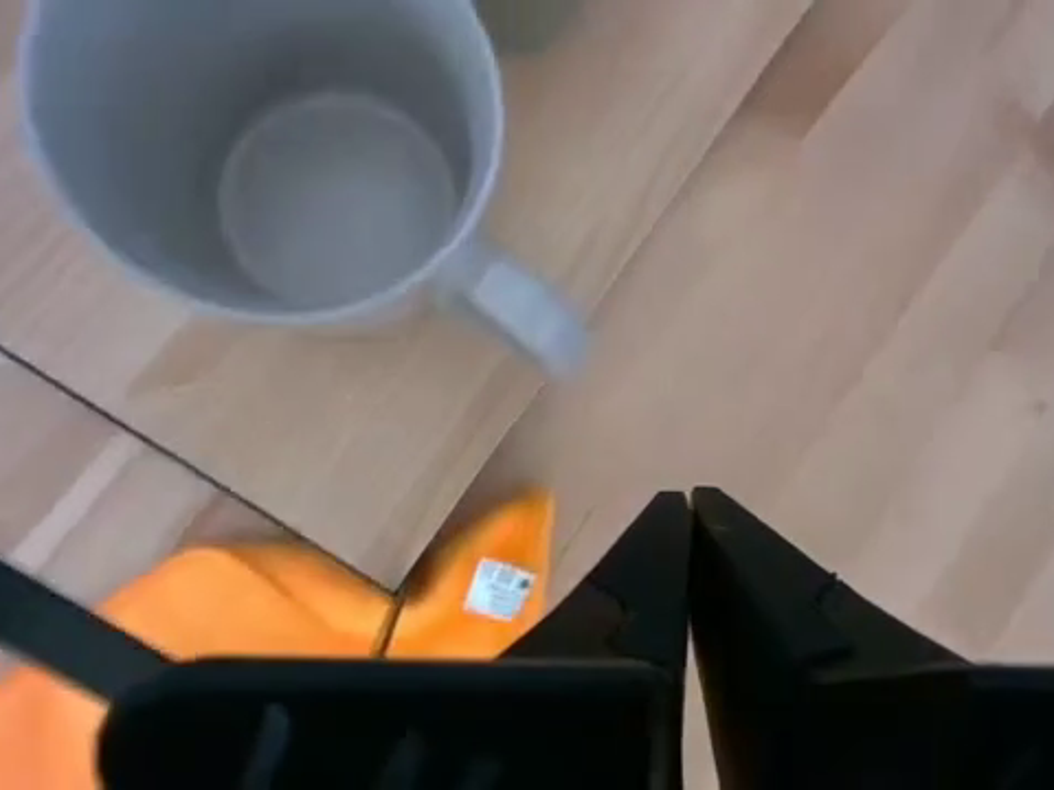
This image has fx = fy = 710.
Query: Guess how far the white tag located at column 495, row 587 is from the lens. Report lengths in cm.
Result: Around 27.6 cm
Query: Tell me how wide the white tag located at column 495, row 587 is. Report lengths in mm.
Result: Around 22 mm
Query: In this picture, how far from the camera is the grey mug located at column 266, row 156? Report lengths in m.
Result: Around 0.250 m
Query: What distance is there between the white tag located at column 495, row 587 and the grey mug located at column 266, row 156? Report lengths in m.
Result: Around 0.178 m
